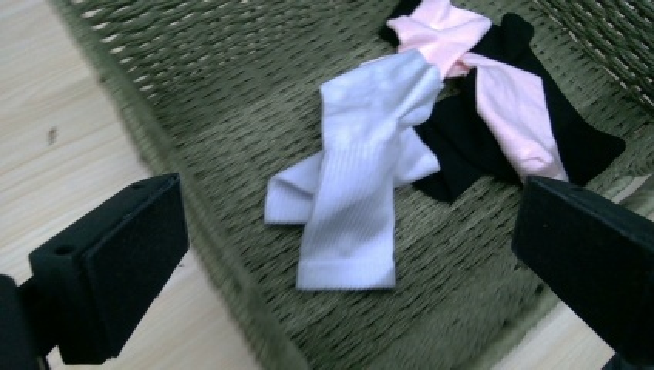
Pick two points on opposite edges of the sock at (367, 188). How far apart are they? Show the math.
Real size ≈ 17.1 cm
Edges: (354, 288), (384, 59)
Size in pixels = sqrt((384 - 354)^2 + (288 - 59)^2) = 231 px
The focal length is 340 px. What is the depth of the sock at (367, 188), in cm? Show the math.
Depth = focal length * real size / size in pixels = 340 * 17.1 / 231 = 25.2 cm
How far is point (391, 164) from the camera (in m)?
0.229
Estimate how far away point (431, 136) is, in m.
0.270
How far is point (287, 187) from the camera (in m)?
0.242
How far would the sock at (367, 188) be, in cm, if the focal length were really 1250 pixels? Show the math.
Depth = focal length * real size / size in pixels = 1250 * 17.1 / 231 = 92.5 cm
